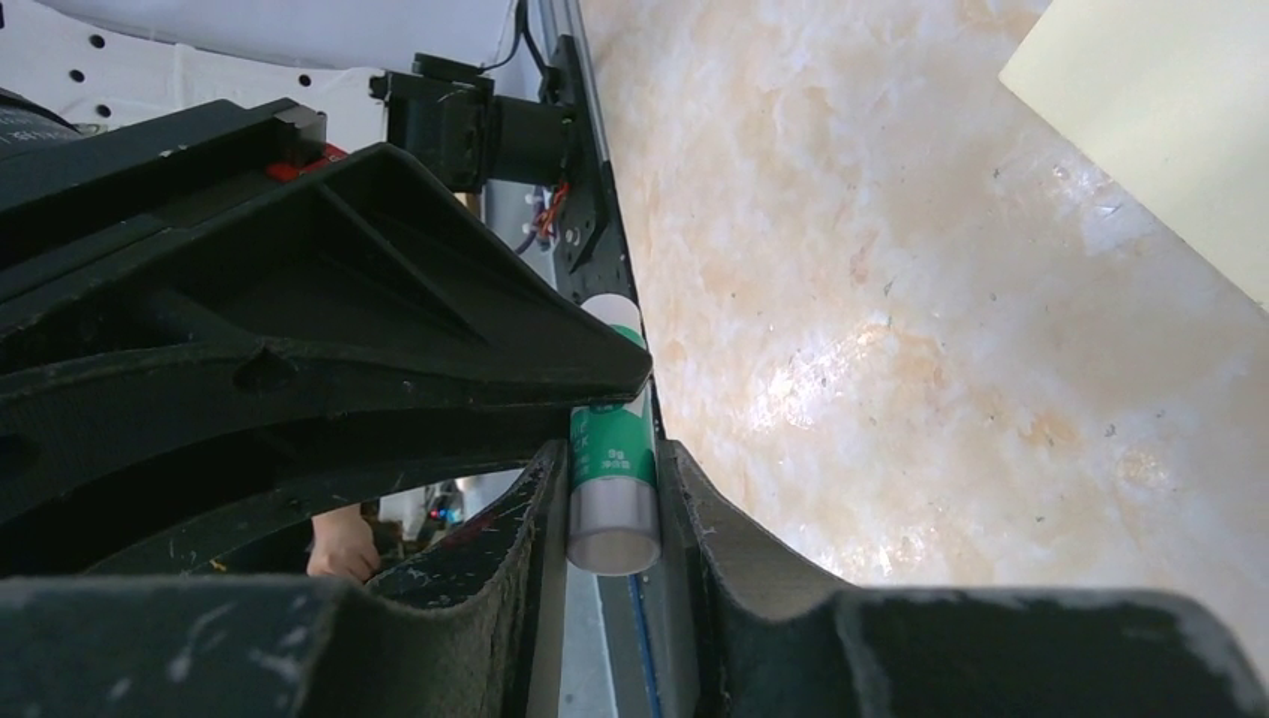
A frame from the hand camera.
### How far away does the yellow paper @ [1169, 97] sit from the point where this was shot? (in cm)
14.7 cm.

